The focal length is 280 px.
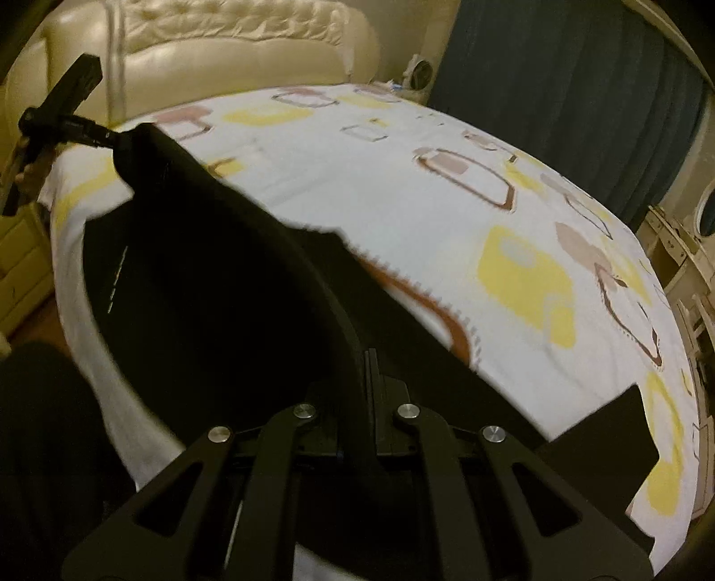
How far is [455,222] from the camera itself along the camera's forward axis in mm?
386

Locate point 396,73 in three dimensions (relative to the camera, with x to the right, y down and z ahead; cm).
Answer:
(34.5, -192.9, 189.8)

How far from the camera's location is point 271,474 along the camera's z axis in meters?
0.047

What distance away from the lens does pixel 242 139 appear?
484 millimetres

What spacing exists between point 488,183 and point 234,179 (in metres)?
0.530

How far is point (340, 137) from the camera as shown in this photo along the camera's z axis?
559 mm

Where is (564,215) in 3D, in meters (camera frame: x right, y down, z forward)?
(0.565, -0.198, 0.580)

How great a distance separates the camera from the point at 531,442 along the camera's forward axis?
0.174 m

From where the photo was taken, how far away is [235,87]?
80.0 centimetres

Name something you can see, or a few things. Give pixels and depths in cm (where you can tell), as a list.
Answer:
- pants (214, 304)
- cream tufted leather headboard (233, 40)
- bedsheet (425, 214): 38.2 cm

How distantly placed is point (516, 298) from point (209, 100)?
1.070 metres

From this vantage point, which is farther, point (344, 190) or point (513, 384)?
point (344, 190)

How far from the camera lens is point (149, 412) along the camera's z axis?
141mm

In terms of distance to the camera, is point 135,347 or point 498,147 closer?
point 135,347

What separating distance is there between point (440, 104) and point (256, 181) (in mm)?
2795

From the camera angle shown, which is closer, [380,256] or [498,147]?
[380,256]

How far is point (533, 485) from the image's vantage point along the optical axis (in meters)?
0.041

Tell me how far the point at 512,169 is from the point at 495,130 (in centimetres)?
198.0
